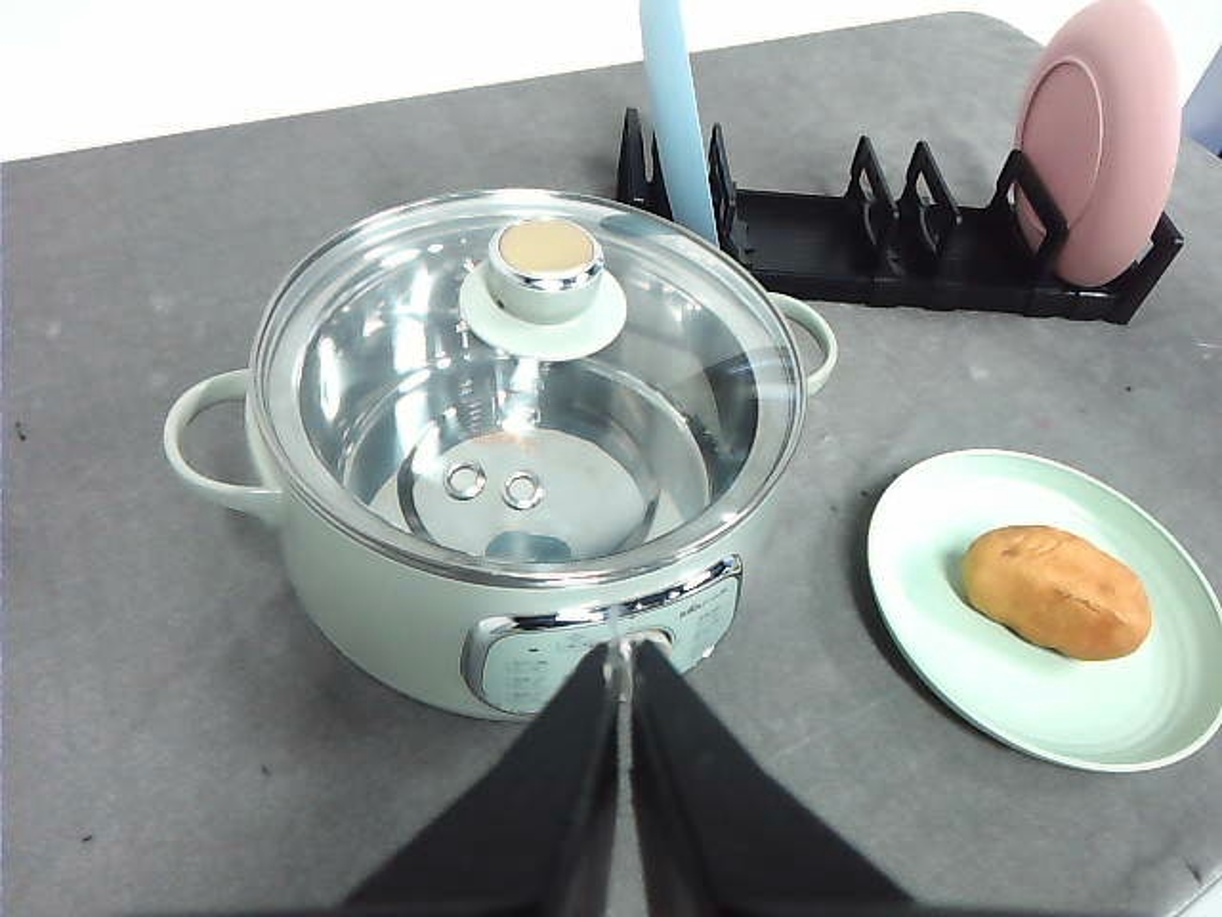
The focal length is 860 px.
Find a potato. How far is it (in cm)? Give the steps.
Location: (1041, 581)
Opposite edges: (1030, 639), (1088, 542)
Size in pixels = √((1088 - 1030)² + (639 - 542)²) = 113 px
Real size ≈ 6.0 cm
Depth = focal length · real size / size in pixels = 860 · 6.0 / 113 = 45.7 cm
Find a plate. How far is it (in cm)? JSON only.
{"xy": [1138, 711], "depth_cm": 46.0}
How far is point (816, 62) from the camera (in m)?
0.93
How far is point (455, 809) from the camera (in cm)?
8.4
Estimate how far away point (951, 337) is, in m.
0.66
